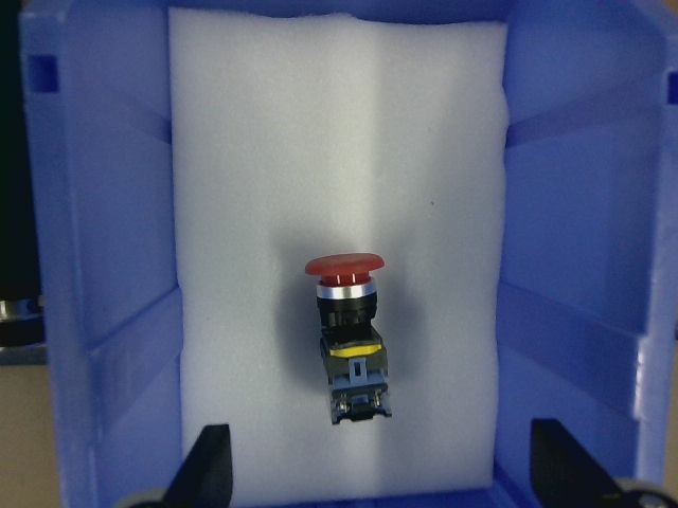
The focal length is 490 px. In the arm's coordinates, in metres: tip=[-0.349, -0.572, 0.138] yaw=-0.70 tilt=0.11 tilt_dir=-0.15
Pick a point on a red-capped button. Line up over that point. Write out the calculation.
Red-capped button: at (340, 269)
Spot straight below the gripper: (352, 370)
Offset right in the picture ≈ -0.005 m
Offset up in the picture ≈ 0.049 m
Picture right, in the arm's axes = (cos(yaw), sin(yaw)) = (cos(-0.70), sin(-0.70)) = (0.765, -0.644)
Picture up, in the arm's axes = (-sin(yaw), cos(yaw)) = (0.644, 0.765)
Move = offset right × picture right + offset up × picture up = -0.005 × (0.765, -0.644) + 0.049 × (0.644, 0.765) = (0.028, 0.041) m
New position = tip + move = (-0.349, -0.572) + (0.028, 0.041) = (-0.321, -0.531) m
Distance to move = √(0.028² + 0.041²) = 0.050 m
Lined up already (within 0.02 m)? 0.050 ≥ 0.02, so no
